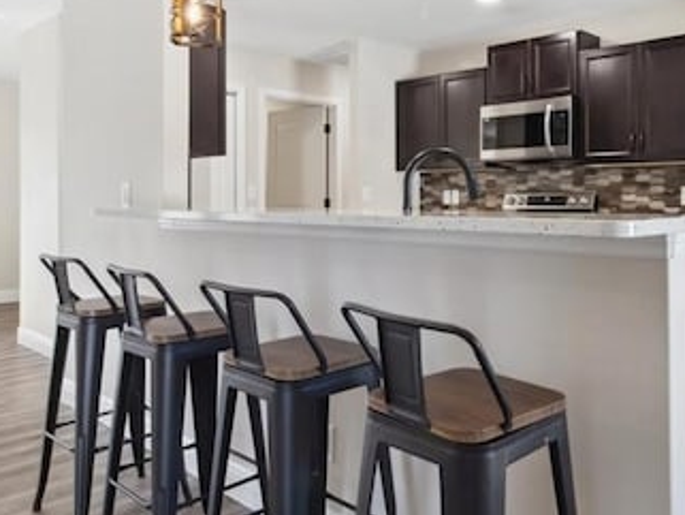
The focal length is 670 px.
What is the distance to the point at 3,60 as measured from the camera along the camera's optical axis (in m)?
6.83

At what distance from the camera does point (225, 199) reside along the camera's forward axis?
5.89 metres

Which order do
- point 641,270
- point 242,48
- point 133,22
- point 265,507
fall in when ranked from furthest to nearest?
1. point 242,48
2. point 133,22
3. point 265,507
4. point 641,270

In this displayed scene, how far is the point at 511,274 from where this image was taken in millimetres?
1687

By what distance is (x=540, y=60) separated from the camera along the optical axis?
14.8 feet

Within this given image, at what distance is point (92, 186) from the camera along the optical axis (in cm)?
367

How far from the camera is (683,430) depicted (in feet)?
4.80

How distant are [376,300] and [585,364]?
0.71 metres

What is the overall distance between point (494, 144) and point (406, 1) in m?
1.20

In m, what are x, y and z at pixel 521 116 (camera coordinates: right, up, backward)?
(1.30, 1.01, -4.59)

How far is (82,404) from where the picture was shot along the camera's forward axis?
8.50ft

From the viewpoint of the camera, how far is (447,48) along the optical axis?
18.5 ft

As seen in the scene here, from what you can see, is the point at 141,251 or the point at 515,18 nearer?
the point at 141,251

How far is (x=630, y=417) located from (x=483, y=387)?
1.14 ft

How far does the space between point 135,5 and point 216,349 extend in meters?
1.84

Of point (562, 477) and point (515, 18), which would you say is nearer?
point (562, 477)

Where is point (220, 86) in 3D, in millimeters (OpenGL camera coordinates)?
(-604, 881, -3460)

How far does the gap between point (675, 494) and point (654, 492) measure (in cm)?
5

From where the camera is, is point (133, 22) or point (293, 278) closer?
point (293, 278)

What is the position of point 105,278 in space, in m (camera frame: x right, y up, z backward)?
(-1.18, -0.09, -3.62)

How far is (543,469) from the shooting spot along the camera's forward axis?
168 cm

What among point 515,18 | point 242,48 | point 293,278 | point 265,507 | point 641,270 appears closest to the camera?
point 641,270

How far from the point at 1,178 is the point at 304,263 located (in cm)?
680
